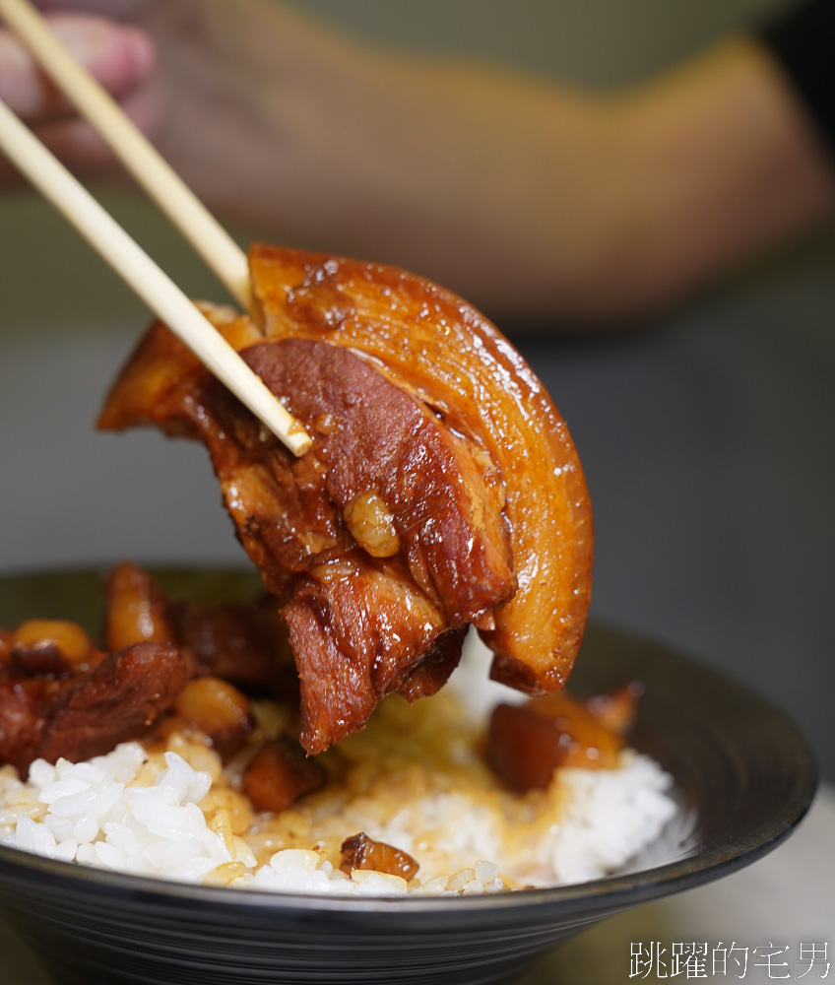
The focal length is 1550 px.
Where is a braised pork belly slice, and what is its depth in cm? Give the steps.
Pixel: (470, 409)
Edges: (328, 255), (584, 625)
Size in the image = √((584 − 328)² + (625 − 255)²) = 450 px
True size ≈ 7.8 cm
Distance from the camera = focal length × true size ÷ size in the image = 1550 × 7.8 ÷ 450 = 26.9 cm
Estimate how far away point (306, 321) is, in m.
0.276
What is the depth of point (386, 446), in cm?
25.9
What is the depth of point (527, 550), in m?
0.264
